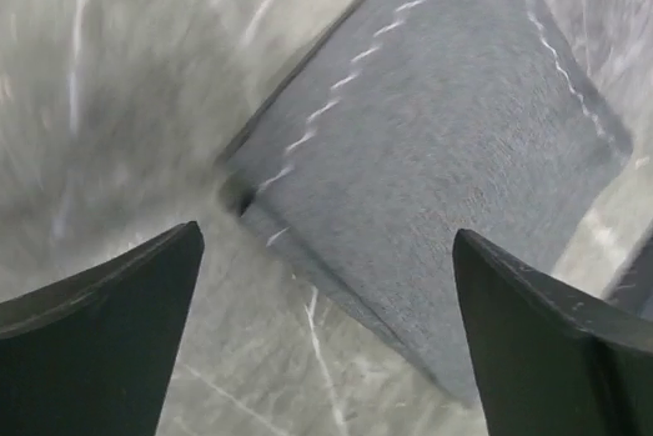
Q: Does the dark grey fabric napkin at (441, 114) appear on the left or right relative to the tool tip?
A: right
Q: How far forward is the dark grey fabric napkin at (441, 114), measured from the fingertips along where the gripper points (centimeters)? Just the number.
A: 14.7
